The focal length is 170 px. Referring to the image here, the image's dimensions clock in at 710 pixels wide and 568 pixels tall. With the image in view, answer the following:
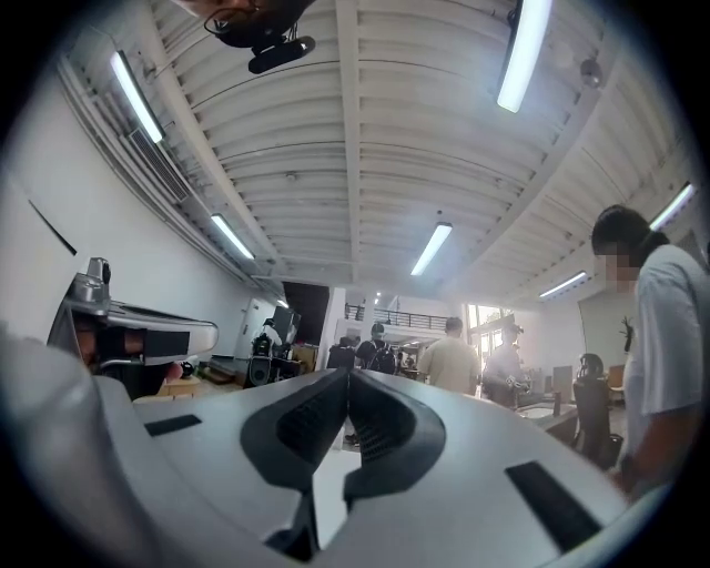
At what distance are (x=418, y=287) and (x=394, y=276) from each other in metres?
0.670

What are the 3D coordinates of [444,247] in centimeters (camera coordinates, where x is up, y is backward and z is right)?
(61.4, -235.0, 143.0)

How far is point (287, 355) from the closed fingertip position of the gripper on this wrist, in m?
3.500

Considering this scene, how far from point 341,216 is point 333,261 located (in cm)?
89.8

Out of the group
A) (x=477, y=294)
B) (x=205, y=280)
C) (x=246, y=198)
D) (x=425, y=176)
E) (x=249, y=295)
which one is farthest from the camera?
(x=249, y=295)

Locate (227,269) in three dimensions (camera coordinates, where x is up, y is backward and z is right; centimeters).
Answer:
(44.6, -343.4, -292.6)

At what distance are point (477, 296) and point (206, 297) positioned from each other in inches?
248.47

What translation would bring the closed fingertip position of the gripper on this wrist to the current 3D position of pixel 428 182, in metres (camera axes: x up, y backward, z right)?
(1.145, -1.370, 0.807)

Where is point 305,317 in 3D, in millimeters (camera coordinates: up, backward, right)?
(-820, -4428, -1248)

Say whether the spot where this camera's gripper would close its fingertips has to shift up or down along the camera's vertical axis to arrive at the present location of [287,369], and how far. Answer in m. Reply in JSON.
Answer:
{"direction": "down", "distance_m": 1.443}

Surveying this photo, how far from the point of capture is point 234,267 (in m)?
3.372

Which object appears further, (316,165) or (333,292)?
(333,292)

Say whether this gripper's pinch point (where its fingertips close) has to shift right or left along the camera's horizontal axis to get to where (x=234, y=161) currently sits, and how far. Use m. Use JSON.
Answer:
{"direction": "left", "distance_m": 1.339}

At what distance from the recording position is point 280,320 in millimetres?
3629

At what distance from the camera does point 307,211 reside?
6.976ft

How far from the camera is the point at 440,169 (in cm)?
131.0

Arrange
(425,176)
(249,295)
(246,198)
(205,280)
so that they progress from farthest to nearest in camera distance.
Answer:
1. (249,295)
2. (205,280)
3. (246,198)
4. (425,176)

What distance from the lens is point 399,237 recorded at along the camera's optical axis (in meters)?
2.345

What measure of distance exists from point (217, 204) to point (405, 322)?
24.007ft

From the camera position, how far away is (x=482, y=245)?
201.2 centimetres

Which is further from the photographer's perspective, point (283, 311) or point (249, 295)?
point (249, 295)

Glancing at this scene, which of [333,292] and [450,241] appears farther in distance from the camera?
[333,292]

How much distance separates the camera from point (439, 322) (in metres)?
7.018

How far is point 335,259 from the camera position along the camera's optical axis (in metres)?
3.128

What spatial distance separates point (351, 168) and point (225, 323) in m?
4.570

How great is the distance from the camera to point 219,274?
11.090 feet

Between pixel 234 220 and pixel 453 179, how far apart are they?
10.374 feet
